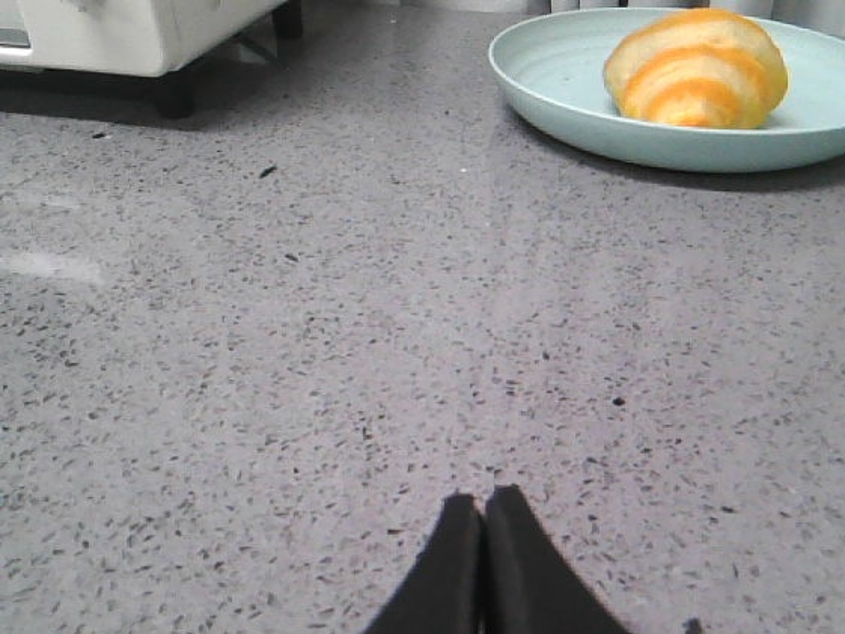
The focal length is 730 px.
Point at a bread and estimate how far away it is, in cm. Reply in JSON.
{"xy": [704, 68], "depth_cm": 32.1}
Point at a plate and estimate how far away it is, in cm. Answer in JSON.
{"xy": [547, 59], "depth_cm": 42.7}
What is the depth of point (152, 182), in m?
0.304
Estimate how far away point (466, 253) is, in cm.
26.9
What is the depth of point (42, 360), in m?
0.213
